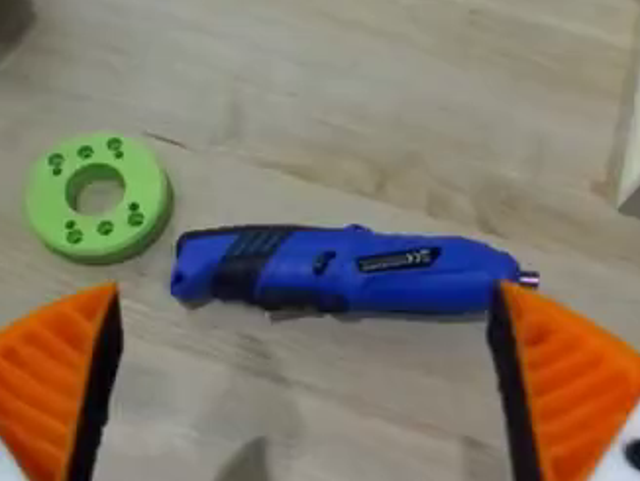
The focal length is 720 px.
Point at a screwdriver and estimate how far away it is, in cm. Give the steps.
Pixel: (340, 271)
Endpoints: (353, 317), (355, 226)
Size in the image = √((355 - 353)² + (317 - 226)²) = 91 px
True size ≈ 5.3 cm
Depth = focal length · true size / size in the image = 720 · 5.3 / 91 = 41.9 cm
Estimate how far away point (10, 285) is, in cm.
44.9
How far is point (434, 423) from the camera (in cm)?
41.9
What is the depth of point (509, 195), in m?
0.479
